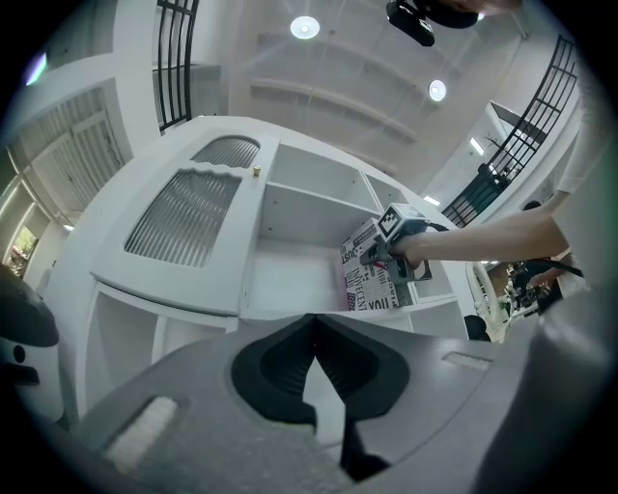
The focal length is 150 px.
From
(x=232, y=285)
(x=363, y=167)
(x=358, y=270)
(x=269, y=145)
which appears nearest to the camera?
(x=232, y=285)

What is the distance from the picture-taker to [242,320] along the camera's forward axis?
0.192 m

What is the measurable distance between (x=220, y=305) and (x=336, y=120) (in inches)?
172.41

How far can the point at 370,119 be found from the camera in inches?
115.09

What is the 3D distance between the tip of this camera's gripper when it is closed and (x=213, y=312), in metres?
0.161

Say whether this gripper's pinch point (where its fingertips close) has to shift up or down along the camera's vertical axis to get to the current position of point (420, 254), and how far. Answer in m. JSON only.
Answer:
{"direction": "up", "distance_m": 0.035}

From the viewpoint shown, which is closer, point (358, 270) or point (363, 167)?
point (358, 270)

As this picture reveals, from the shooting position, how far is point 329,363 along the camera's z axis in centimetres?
8.4

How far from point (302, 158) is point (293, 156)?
0.044m

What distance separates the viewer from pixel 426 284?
51.1cm

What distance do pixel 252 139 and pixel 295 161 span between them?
0.215 m

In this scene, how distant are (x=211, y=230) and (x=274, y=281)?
29.6cm

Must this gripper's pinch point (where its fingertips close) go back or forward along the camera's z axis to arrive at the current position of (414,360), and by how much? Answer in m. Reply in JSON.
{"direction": "back", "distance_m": 0.065}

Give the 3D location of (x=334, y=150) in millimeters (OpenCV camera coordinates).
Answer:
(282, -1113, 1548)

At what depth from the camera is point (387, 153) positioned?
3.651 m

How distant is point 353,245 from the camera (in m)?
0.462

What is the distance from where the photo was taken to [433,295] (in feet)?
1.534

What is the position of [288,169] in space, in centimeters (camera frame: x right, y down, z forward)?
(-10.6, -35.6, 64.1)

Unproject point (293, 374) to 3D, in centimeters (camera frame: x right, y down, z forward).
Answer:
(-1.1, 8.4, 7.5)

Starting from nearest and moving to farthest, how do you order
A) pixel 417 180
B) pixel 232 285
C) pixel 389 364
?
pixel 389 364
pixel 232 285
pixel 417 180

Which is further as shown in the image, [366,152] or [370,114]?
[366,152]

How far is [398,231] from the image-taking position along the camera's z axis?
0.256 metres

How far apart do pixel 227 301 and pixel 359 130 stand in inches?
179.37

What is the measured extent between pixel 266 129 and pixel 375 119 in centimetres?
323.4

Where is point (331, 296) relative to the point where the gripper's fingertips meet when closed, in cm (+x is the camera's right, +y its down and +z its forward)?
(6.9, 14.1, 40.9)

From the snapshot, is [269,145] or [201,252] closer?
[201,252]

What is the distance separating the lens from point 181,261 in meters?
0.186
